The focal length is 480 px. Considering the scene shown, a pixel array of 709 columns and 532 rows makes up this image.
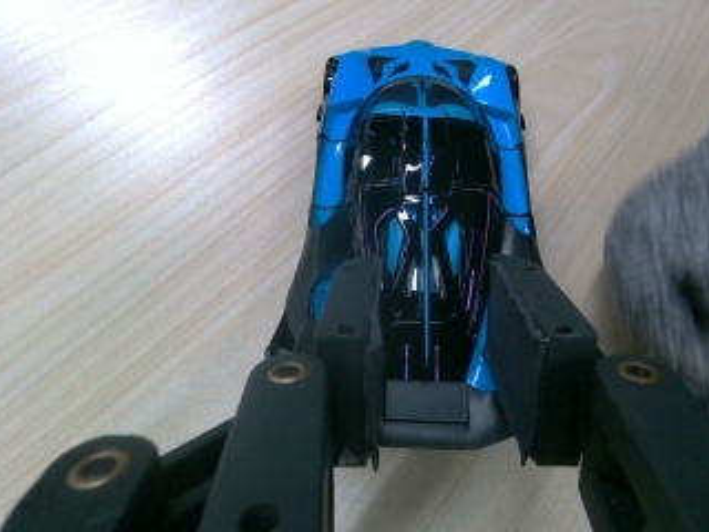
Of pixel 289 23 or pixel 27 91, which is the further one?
pixel 289 23

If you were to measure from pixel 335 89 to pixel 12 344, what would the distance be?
0.387ft

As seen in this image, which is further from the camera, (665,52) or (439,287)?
(665,52)

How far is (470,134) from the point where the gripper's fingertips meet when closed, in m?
0.041

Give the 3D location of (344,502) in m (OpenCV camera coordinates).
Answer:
(-0.002, 0.058, 0.117)

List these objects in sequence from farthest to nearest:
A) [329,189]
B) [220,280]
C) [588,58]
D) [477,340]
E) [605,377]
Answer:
1. [588,58]
2. [220,280]
3. [329,189]
4. [477,340]
5. [605,377]

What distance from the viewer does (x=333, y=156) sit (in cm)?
12.7

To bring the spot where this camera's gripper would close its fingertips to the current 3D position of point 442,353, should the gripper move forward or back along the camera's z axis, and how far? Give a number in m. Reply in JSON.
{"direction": "back", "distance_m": 0.020}

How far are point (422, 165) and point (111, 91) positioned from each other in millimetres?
147

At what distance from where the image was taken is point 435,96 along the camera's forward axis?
0.134 metres

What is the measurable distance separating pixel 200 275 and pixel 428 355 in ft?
0.284

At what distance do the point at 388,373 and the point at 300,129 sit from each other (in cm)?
12.0

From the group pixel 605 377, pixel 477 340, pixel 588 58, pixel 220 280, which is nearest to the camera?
pixel 605 377

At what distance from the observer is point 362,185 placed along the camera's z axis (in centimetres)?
10.8

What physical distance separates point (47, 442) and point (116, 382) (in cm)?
2.0

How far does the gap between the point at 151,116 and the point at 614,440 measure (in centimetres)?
18.7

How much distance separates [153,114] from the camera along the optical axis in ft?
0.616

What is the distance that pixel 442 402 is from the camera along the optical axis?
0.087 meters

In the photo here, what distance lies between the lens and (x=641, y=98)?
190 millimetres

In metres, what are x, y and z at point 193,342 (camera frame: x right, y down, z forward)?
(-0.045, 0.022, 0.140)

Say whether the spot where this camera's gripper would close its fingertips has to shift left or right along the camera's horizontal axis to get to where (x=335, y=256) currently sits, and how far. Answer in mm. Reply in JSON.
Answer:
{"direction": "left", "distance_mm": 22}

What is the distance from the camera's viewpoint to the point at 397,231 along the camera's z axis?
99 mm

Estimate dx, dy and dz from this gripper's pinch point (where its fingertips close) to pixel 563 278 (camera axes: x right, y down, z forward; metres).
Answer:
(0.048, -0.003, 0.036)

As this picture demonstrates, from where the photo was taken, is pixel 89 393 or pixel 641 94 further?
pixel 641 94

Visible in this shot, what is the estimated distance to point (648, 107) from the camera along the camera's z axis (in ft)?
0.614

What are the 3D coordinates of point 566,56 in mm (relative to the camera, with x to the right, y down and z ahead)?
(94, -93, 205)

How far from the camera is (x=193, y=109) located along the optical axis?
0.620 feet
